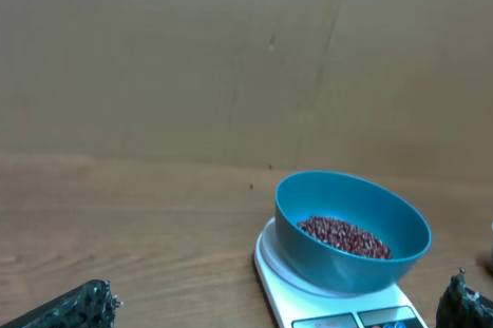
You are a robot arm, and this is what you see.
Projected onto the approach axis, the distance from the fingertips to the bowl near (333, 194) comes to 323 mm.
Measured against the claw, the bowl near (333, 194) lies right.
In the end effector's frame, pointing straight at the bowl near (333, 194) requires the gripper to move down.
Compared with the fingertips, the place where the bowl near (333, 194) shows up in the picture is higher.
